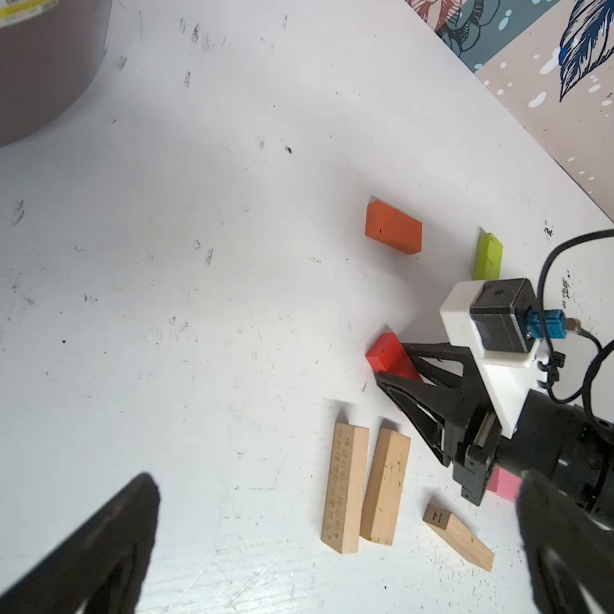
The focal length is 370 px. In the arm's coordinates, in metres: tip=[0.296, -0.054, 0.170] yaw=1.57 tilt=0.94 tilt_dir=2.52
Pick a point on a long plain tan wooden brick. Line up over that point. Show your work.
Long plain tan wooden brick: pixel (346, 479)
Going straight down, the gripper lands at: (170, 429)
Offset right in the picture ≈ 0.115 m
Offset up in the picture ≈ -0.038 m
Picture right, in the arm's axes = (cos(yaw), sin(yaw)) = (cos(1.57), sin(1.57)) = (0.001, 1.000)
Picture up, in the arm's axes = (-sin(yaw), cos(yaw)) = (-1.000, 0.001)
Move = offset right · picture right + offset up · picture up = 0.115 · (0.001, 1.000) + (-0.038) · (-1.000, 0.001) = (0.038, 0.115) m
New position = tip + move = (0.296, -0.054) + (0.038, 0.115) = (0.334, 0.061) m
Length of the move = √(0.038² + 0.115²) = 0.121 m
Lined up already (within 0.02 m)? 0.121 ≥ 0.02, so no
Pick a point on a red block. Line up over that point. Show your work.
Red block: pixel (387, 357)
Going straight down, the gripper lands at: (170, 429)
Offset right in the picture ≈ 0.163 m
Offset up in the picture ≈ 0.042 m
Picture right, in the arm's axes = (cos(yaw), sin(yaw)) = (cos(1.57), sin(1.57)) = (0.001, 1.000)
Picture up, in the arm's axes = (-sin(yaw), cos(yaw)) = (-1.000, 0.001)
Move = offset right · picture right + offset up · picture up = 0.163 · (0.001, 1.000) + 0.042 · (-1.000, 0.001) = (-0.042, 0.163) m
New position = tip + move = (0.296, -0.054) + (-0.042, 0.163) = (0.254, 0.109) m
Length of the move = √((-0.042)² + 0.163²) = 0.168 m
Lined up already (within 0.02 m)? 0.168 ≥ 0.02, so no
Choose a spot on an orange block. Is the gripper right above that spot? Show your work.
Orange block: pixel (394, 227)
Going straight down, the gripper lands at: (170, 429)
Offset right in the picture ≈ 0.172 m
Offset up in the picture ≈ 0.151 m
Picture right, in the arm's axes = (cos(yaw), sin(yaw)) = (cos(1.57), sin(1.57)) = (0.001, 1.000)
Picture up, in the arm's axes = (-sin(yaw), cos(yaw)) = (-1.000, 0.001)
Move = offset right · picture right + offset up · picture up = 0.172 · (0.001, 1.000) + 0.151 · (-1.000, 0.001) = (-0.151, 0.172) m
New position = tip + move = (0.296, -0.054) + (-0.151, 0.172) = (0.145, 0.118) m
Length of the move = √((-0.151)² + 0.172²) = 0.229 m
Lined up (within 0.02 m)? 0.229 ≥ 0.02, so no
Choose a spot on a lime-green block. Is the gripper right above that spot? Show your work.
Lime-green block: pixel (488, 252)
Going straight down, the gripper lands at: (170, 429)
Offset right in the picture ≈ 0.328 m
Offset up in the picture ≈ 0.159 m
Picture right, in the arm's axes = (cos(yaw), sin(yaw)) = (cos(1.57), sin(1.57)) = (0.001, 1.000)
Picture up, in the arm's axes = (-sin(yaw), cos(yaw)) = (-1.000, 0.001)
Move = offset right · picture right + offset up · picture up = 0.328 · (0.001, 1.000) + 0.159 · (-1.000, 0.001) = (-0.159, 0.328) m
New position = tip + move = (0.296, -0.054) + (-0.159, 0.328) = (0.137, 0.274) m
Length of the move = √((-0.159)² + 0.328²) = 0.365 m
Lined up (within 0.02 m)? 0.365 ≥ 0.02, so no
